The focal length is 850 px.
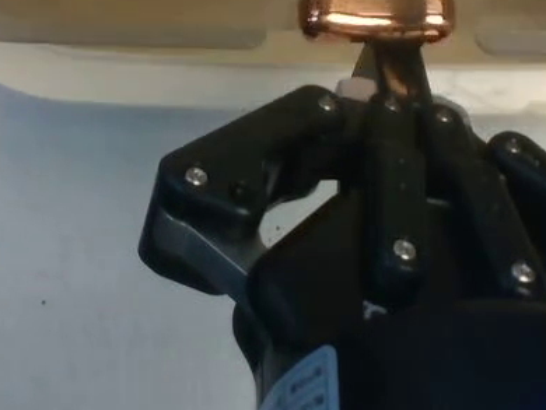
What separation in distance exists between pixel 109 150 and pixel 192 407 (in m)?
0.167

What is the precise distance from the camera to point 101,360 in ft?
1.702

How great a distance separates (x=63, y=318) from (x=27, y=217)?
6.5 centimetres

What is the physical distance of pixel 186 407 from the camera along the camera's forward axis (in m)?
0.525

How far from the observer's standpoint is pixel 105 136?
18.97 inches

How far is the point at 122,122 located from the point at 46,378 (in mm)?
167

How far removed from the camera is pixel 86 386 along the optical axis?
1.718ft

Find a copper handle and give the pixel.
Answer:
[375, 13]

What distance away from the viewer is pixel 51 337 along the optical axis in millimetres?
516

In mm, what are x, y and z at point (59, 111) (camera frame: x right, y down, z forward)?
(-120, -53, 479)

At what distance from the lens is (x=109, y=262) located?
50.2 cm

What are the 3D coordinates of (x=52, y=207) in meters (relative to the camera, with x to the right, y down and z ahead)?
(-0.128, 0.002, 0.494)

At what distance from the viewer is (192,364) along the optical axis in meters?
0.518

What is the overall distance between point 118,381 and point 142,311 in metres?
0.049

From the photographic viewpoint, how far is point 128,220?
495 mm
